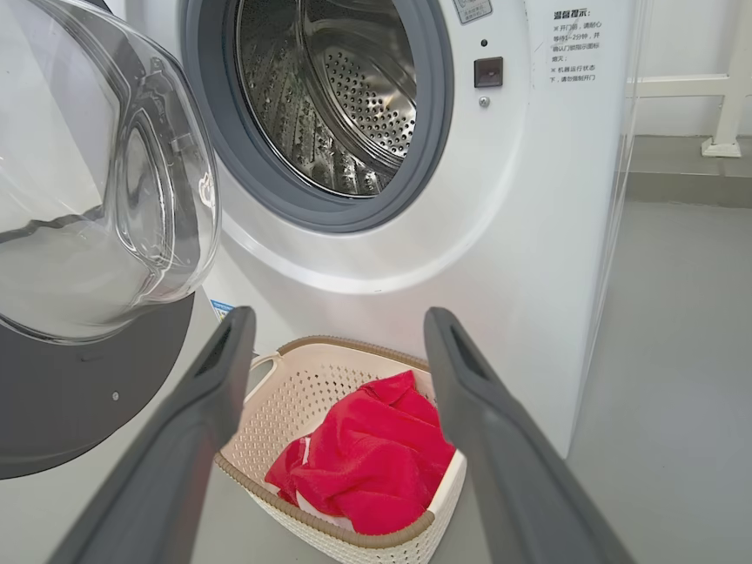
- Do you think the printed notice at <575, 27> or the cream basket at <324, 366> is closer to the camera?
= printed notice
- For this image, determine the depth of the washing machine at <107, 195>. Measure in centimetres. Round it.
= 32
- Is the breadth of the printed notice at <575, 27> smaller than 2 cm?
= No.
